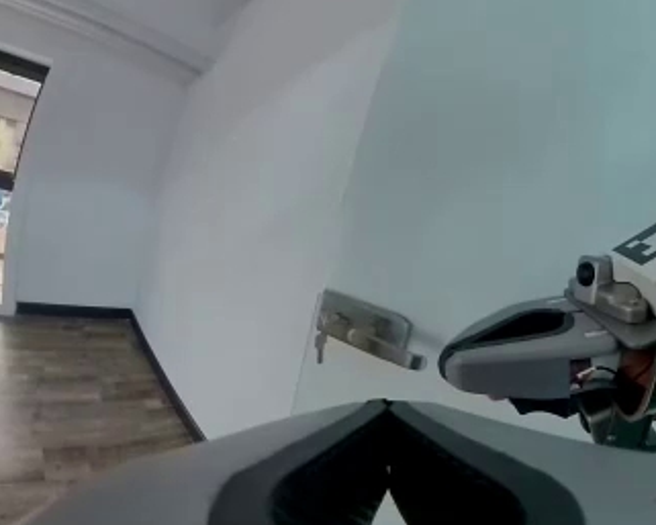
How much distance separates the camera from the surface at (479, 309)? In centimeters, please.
36.7 centimeters or so.
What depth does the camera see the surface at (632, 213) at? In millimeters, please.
247 millimeters from the camera.
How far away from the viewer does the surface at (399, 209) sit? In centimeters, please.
45.6 centimeters or so.
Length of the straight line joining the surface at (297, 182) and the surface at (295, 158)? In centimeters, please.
Close to 10.5 centimeters.
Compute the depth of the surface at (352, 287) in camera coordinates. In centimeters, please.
49.7 centimeters, roughly.
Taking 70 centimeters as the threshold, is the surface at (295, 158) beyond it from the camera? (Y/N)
Y
